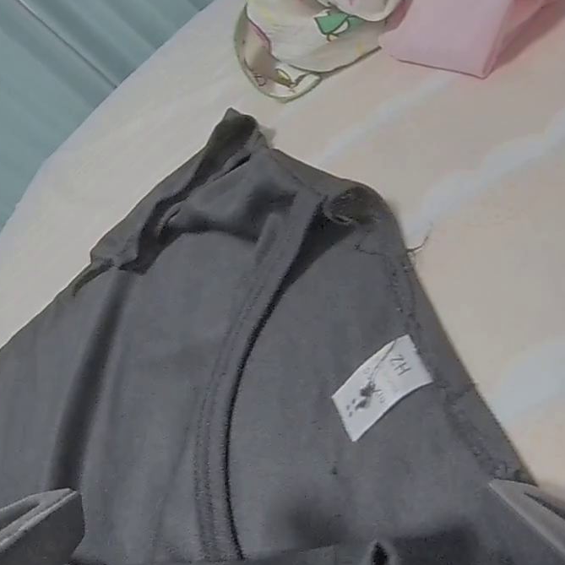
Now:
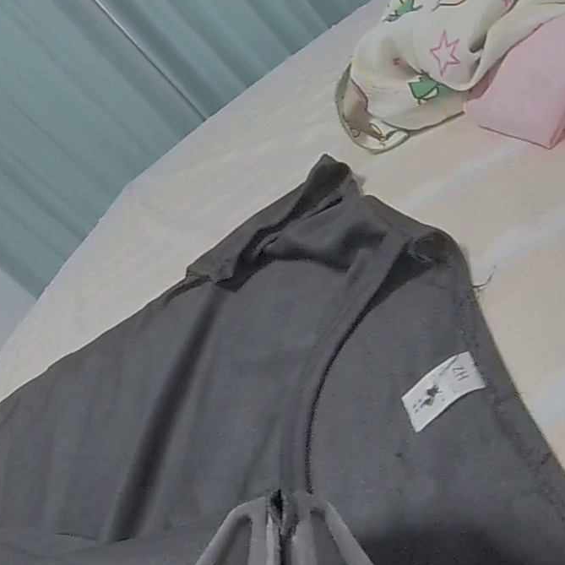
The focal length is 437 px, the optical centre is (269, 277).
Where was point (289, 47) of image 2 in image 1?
[199, 5]
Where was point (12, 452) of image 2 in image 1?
out of view
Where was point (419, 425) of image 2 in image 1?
[355, 432]
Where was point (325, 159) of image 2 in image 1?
[230, 113]
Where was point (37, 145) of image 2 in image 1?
out of view
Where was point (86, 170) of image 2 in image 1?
[0, 155]
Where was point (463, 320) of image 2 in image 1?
[398, 294]
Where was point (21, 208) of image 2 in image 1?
out of view
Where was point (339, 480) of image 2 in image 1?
[265, 504]
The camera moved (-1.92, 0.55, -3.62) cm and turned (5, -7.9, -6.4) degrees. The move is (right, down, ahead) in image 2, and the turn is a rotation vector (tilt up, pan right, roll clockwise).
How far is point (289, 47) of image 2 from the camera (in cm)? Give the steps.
In image 1: (199, 5)
Lens distortion: too large to triangulate
Estimated depth: about 148.4 cm
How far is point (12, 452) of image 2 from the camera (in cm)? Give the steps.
In image 1: out of view, so can't triangulate
Estimated depth: about 40.6 cm
